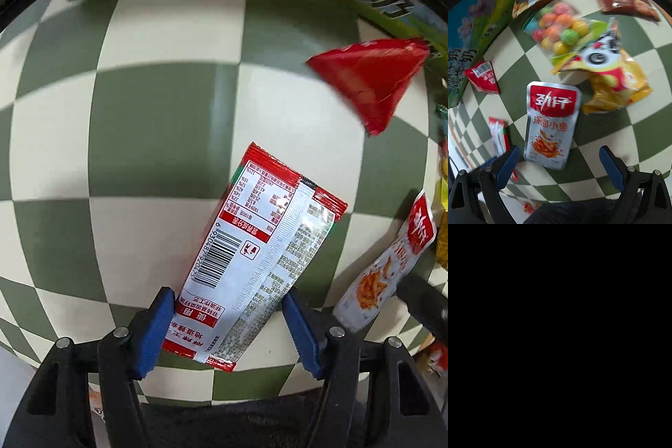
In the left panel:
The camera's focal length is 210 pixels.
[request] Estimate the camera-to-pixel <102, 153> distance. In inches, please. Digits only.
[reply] 3.8
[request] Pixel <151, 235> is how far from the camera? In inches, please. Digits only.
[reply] 4.6
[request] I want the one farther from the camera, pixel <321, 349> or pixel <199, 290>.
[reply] pixel <199, 290>
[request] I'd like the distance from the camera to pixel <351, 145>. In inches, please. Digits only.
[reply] 4.1
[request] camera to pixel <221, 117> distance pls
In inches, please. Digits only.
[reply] 3.8
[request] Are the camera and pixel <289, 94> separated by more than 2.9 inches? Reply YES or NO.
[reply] YES
